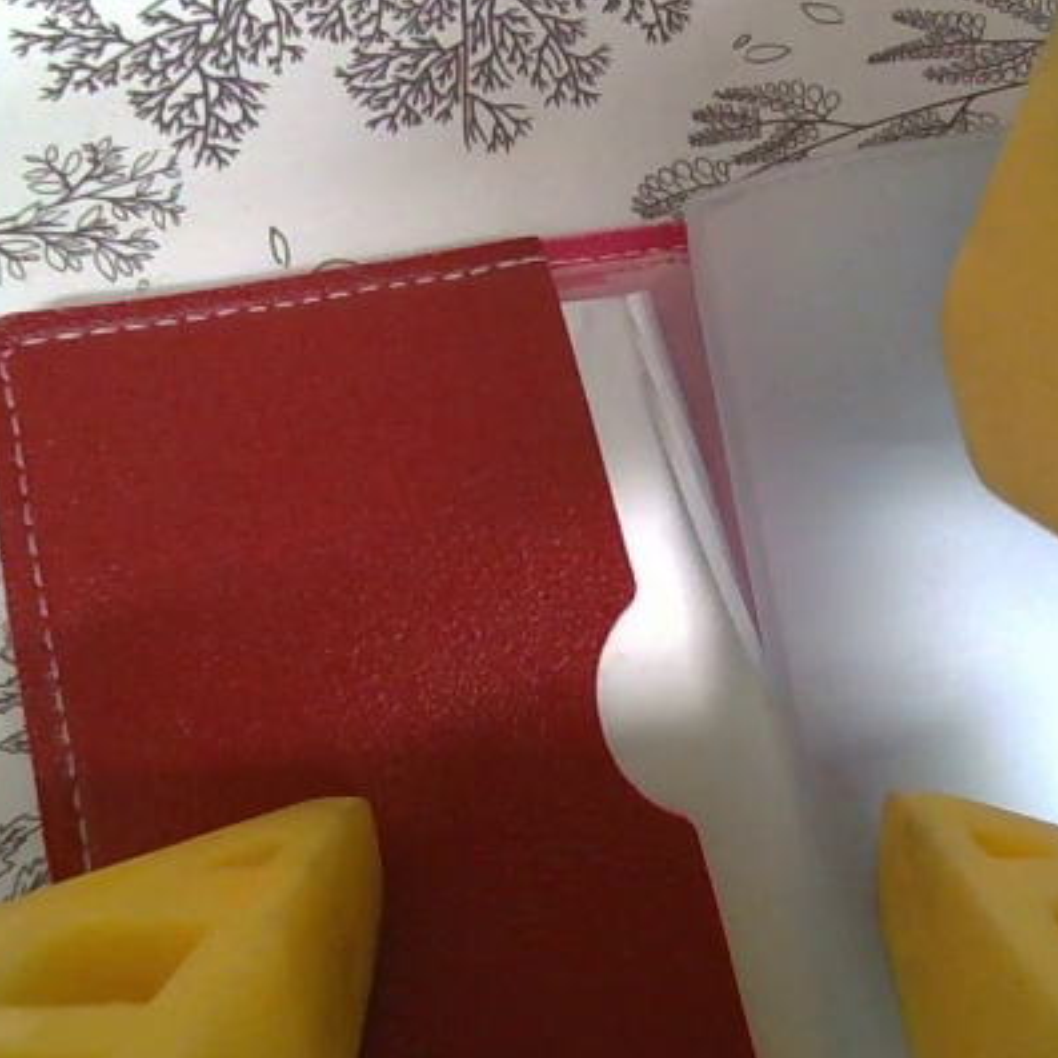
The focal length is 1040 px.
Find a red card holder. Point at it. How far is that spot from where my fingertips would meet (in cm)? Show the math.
Where the fingertips would meet: pixel (631, 842), depth ≈ 9.4 cm
Red card holder: pixel (315, 555), depth ≈ 10.3 cm
Forward = object depth − fingertip depth = 10.3 − 9.4 = 0.9 cm
Right of the fingertips ≈ -3.1 cm
Down from the fingertips ≈ -2.5 cm
Straight-line distance = √(forward² + right² + down²) = √(0.9² + (-3.1)² + (-2.5)²) = 4.1 cm
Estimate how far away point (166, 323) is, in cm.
10.7
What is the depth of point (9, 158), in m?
0.12
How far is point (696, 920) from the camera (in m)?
0.10
